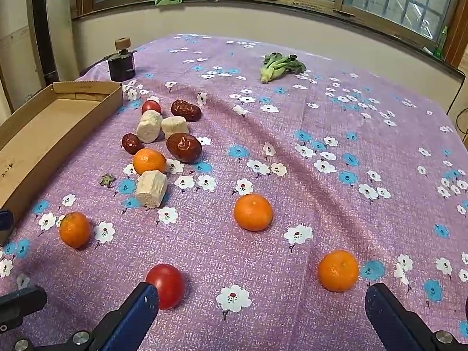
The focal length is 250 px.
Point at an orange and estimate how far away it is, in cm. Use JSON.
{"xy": [253, 210], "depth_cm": 21.1}
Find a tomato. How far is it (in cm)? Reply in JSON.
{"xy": [165, 276], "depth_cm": 16.2}
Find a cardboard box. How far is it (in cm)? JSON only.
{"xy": [55, 130], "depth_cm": 28.0}
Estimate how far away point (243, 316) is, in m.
0.17
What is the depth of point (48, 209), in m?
0.20
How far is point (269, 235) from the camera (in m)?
0.22
